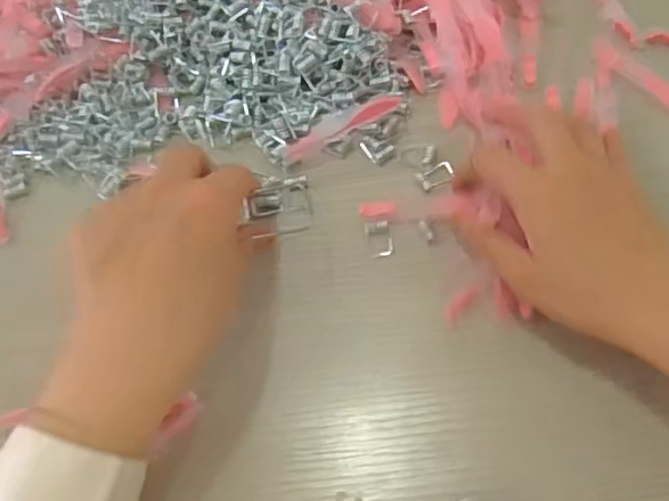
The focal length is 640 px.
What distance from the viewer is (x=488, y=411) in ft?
1.029

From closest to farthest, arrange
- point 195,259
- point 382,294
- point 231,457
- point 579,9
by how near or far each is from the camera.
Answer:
1. point 195,259
2. point 231,457
3. point 382,294
4. point 579,9

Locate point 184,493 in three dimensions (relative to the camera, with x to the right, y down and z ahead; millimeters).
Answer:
(-72, 117, 316)

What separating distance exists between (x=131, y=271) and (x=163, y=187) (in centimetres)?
4.5

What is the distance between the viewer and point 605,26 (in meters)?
0.428

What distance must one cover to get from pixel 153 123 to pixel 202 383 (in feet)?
0.621

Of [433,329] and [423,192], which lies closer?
[433,329]

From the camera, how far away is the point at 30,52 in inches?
18.41

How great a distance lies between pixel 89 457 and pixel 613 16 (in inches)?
16.60

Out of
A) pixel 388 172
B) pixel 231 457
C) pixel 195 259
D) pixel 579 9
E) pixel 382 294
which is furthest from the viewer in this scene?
pixel 579 9

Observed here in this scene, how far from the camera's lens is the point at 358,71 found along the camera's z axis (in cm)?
42.3

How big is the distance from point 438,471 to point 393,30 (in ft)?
0.936

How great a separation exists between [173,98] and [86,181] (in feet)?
0.269

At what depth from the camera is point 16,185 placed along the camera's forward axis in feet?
1.393

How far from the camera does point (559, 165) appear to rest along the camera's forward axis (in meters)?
0.312

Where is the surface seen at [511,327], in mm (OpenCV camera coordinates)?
(94, 41, 334)

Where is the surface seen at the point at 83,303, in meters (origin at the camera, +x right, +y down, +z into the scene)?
(-0.110, 0.023, 0.291)

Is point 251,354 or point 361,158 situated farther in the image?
point 361,158

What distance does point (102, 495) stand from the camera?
25.5 centimetres

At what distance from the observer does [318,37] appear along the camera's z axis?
429mm

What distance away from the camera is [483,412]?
313mm

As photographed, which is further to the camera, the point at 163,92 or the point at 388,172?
the point at 163,92

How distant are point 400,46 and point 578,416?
270 mm
